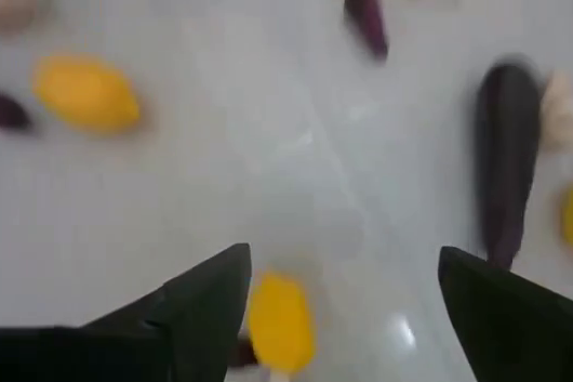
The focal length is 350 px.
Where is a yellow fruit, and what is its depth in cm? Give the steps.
Position in the image: (281, 323)
Edge pixels: (250, 330), (310, 316)
Apparent size = √((310 - 250)² + (330 - 316)²) = 62 px
Actual size ≈ 4.2 cm
Depth = focal length · actual size / apparent size = 350 · 4.2 / 62 = 23.7 cm
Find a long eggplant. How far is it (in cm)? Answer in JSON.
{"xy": [505, 152], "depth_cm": 25.1}
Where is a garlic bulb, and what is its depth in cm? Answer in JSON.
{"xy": [567, 108], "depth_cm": 25.0}
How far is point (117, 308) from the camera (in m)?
0.265
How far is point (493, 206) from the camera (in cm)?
26.2
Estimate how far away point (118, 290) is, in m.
0.265
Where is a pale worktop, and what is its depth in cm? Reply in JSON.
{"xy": [184, 185], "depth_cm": 26.9}
